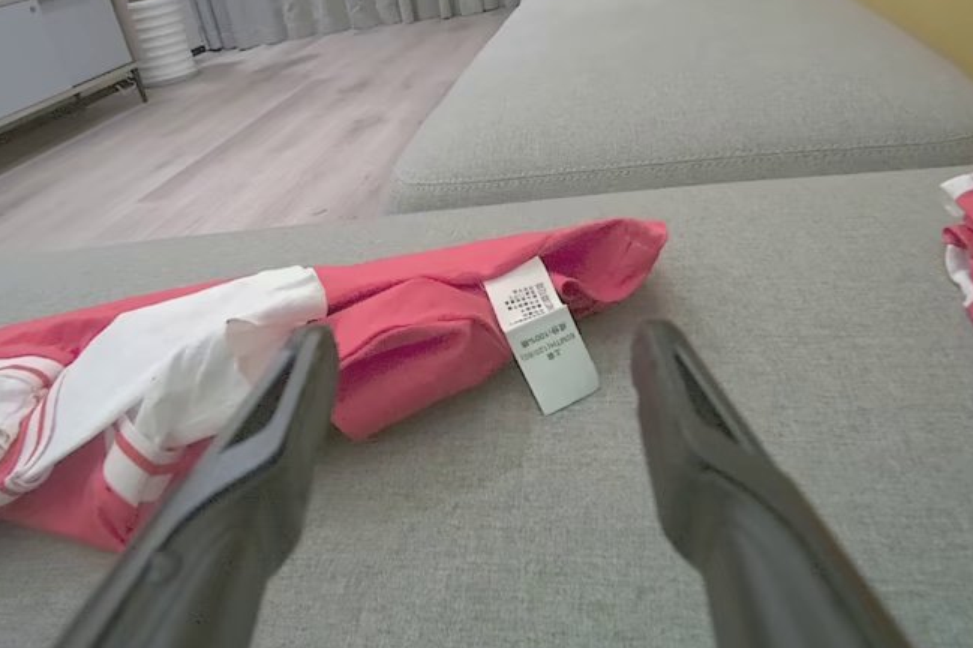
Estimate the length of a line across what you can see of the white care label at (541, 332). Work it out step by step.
Actual span: about 5.6 cm
Edges: (511, 272), (576, 401)
Span in pixels = sqrt((576 - 511)^2 + (401 - 272)^2) = 144 px
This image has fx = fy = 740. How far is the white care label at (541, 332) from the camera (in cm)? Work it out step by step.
Depth = focal length * actual span / span in pixels = 740 * 5.6 / 144 = 28.8 cm
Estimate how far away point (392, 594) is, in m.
0.215
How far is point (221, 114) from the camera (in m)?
2.595
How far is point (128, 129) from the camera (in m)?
2.617
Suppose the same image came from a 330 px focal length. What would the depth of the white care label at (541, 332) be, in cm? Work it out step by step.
Depth = focal length * actual span / span in pixels = 330 * 5.6 / 144 = 12.8 cm
